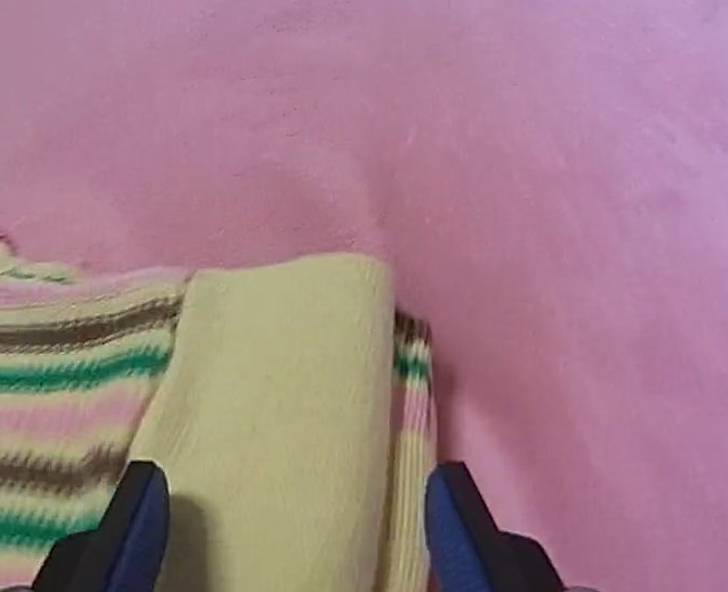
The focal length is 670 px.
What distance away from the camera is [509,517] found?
0.147 m

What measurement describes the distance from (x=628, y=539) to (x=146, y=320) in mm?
126

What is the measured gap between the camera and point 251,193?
226 mm

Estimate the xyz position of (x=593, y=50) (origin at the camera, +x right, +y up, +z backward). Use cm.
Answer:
(7.7, 8.1, -20.1)

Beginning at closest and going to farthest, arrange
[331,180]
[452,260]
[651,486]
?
[651,486]
[452,260]
[331,180]

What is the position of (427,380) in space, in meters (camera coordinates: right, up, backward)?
(0.015, -0.020, -0.159)

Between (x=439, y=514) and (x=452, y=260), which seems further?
(x=452, y=260)

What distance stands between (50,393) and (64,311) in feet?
0.077

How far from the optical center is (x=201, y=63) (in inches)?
10.92

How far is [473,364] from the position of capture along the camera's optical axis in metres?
0.169

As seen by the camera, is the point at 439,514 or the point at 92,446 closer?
the point at 439,514

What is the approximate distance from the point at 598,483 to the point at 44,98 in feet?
1.075

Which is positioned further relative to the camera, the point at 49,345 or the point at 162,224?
the point at 162,224

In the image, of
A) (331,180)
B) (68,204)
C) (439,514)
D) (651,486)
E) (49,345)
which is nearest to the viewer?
(439,514)

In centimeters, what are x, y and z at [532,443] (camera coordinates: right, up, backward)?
(4.1, -3.5, -15.3)

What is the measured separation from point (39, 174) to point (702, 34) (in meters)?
0.286

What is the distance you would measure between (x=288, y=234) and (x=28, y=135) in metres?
0.191

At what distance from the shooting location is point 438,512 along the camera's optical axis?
107 mm

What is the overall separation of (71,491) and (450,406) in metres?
0.094

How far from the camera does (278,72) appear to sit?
254mm

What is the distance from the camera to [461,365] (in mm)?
170

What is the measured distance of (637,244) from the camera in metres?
0.166

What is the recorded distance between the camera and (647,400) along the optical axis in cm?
14.7
